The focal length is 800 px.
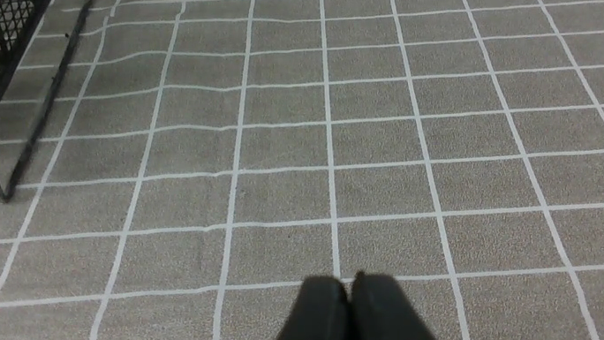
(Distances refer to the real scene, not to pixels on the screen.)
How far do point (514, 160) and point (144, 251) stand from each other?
0.609ft

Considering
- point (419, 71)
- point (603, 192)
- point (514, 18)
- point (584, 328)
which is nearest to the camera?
point (584, 328)

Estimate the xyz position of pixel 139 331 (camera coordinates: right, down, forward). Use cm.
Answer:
(-6.5, 6.5, 33.1)

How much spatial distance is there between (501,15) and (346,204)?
0.21 metres

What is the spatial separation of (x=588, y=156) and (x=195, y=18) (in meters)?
0.28

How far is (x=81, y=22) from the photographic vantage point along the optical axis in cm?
54.5

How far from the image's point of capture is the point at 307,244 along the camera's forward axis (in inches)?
14.29

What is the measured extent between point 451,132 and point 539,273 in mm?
106

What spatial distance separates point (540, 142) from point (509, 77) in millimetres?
64

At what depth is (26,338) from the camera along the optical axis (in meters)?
0.33

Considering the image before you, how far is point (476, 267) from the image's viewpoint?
1.130 feet

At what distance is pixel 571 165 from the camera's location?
393mm

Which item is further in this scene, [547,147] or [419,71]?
[419,71]

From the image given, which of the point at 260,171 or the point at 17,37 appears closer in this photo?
the point at 260,171

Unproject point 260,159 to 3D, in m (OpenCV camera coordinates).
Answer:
(-0.022, -0.006, 0.415)

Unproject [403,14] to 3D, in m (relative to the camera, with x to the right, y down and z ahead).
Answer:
(0.067, -0.104, 0.527)

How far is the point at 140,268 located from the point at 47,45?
0.740 ft

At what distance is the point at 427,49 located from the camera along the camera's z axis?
49.0 cm

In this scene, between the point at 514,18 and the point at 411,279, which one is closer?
the point at 411,279

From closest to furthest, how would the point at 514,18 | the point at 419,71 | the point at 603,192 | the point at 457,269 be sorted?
the point at 457,269
the point at 603,192
the point at 419,71
the point at 514,18

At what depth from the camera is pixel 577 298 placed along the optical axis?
0.33 m

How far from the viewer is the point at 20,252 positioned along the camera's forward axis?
14.72 inches

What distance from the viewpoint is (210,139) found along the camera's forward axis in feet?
1.42
